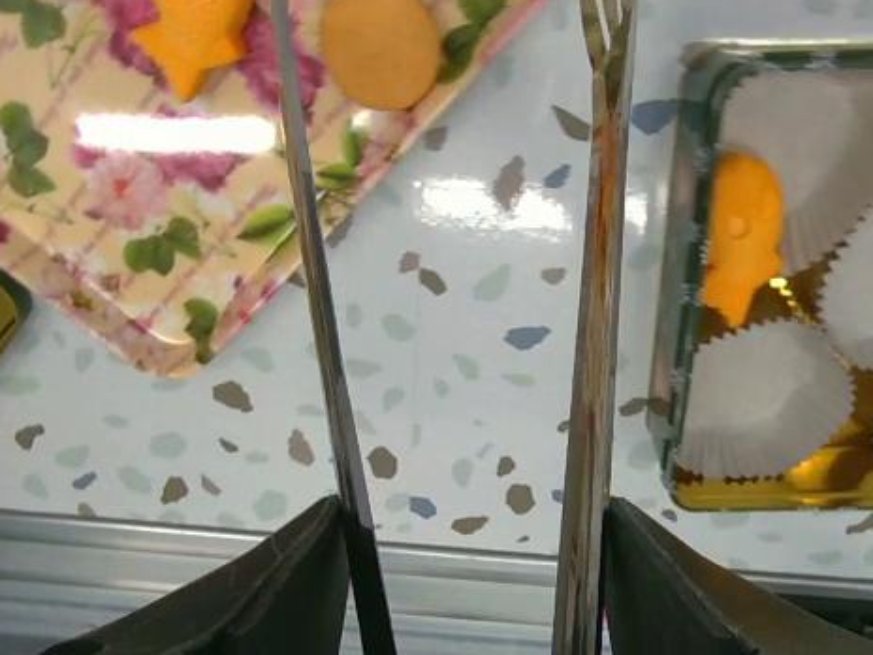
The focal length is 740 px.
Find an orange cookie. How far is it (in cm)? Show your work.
Location: (380, 42)
Edges: (338, 86), (422, 2)
Apparent size = sqrt((422 - 338)**2 + (86 - 2)**2) = 119 px
True size ~ 4.0 cm
Depth = focal length * true size / apparent size = 740 * 4.0 / 119 = 24.9 cm
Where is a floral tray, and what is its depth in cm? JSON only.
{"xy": [138, 206], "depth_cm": 29.6}
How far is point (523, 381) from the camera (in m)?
0.34
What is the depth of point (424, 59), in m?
0.26
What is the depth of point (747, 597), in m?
0.09
